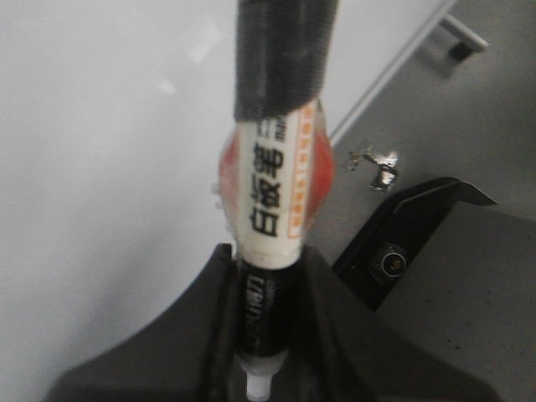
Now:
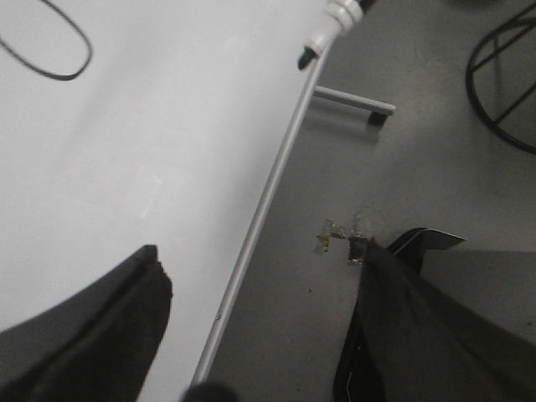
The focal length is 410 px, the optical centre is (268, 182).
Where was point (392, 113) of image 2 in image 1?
[481, 51]
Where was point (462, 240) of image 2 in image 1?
[495, 204]
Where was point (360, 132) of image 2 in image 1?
[435, 60]
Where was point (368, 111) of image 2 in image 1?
[455, 40]
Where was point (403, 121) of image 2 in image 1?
[485, 63]
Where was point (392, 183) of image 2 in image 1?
[445, 126]
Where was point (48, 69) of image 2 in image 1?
out of view
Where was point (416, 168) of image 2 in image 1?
[476, 119]
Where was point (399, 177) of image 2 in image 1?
[455, 121]
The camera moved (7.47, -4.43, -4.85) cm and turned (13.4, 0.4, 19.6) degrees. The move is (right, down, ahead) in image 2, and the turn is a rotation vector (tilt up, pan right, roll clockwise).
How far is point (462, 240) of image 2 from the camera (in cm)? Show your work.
Same point in image 1: (495, 204)
Lens distortion: small
Without the rotation = (495, 204) rotated by (-13.4, -0.4, -19.6) degrees = (506, 221)
Parallax in x = 506 − 462 = 44 px
Pixels from centre = 506 − 268 = 238 px
Depth = (focal length × move right − pixels from centre × move ahead) ÷ parallax = (410 × 7.47 − 238 × (-4.85)) ÷ 44 = (3062.7 − (-1154.3)) ÷ 44 = 4217 ÷ 44 = 95.8 cm
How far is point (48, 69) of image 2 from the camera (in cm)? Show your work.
Same point in image 1: out of view, so can't triangulate
Estimated depth ≈ 26.6 cm
